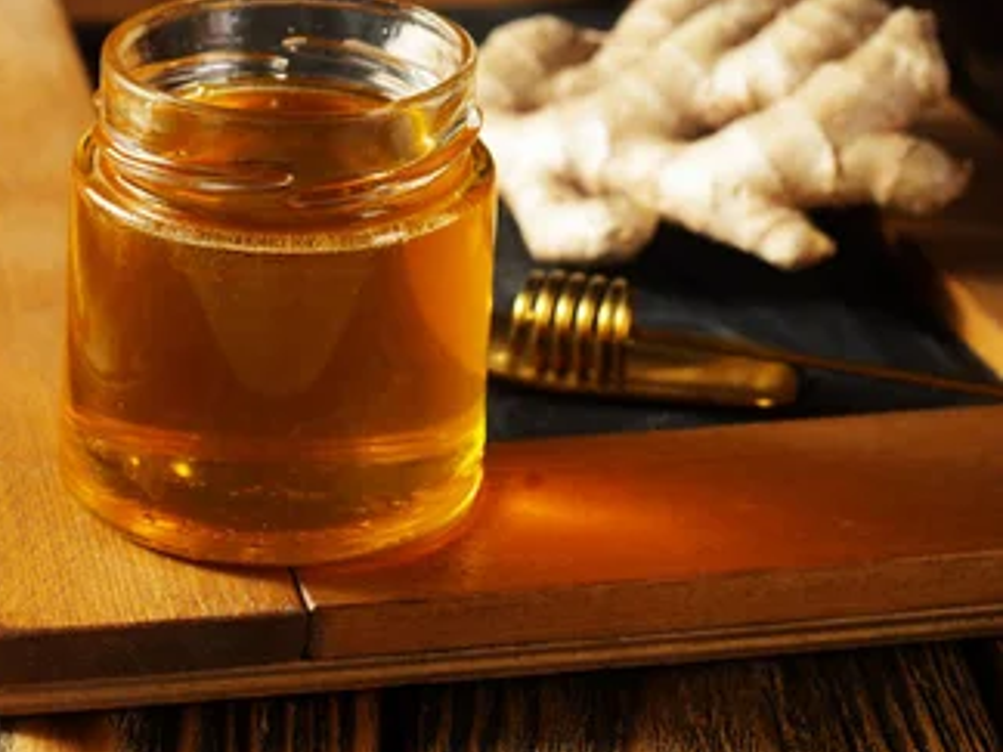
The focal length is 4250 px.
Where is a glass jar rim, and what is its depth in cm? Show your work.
Pixel: (301, 4)
Edge pixels: (103, 51), (475, 57)
Span in pixels = sqrt((475 - 103)^2 + (57 - 51)^2) = 372 px
Physical span ≈ 6.5 cm
Distance = focal length * physical span / span in pixels = 4250 * 6.5 / 372 = 74.3 cm
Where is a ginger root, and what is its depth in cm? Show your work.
Pixel: (716, 119)
Edge pixels: (487, 137), (945, 88)
Span in pixels = sqrt((945 - 487)^2 + (137 - 88)^2) = 461 px
Physical span ≈ 9.4 cm
Distance = focal length * physical span / span in pixels = 4250 * 9.4 / 461 = 86.7 cm
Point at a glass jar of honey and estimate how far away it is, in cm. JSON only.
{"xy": [280, 280], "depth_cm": 71.4}
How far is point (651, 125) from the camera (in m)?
0.870
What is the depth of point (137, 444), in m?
0.727
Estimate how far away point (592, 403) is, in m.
0.796
